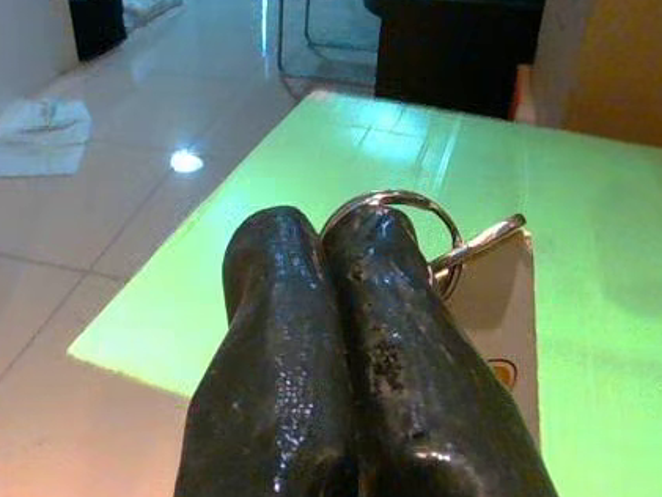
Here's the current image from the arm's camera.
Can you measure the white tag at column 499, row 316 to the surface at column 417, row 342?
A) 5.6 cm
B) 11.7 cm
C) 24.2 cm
A) 5.6 cm

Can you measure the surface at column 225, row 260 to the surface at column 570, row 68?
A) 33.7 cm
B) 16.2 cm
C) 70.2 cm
C) 70.2 cm

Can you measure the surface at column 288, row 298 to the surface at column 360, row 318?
0.8 cm

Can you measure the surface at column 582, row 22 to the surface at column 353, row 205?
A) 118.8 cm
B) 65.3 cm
B) 65.3 cm

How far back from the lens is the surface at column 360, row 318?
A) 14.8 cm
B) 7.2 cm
B) 7.2 cm

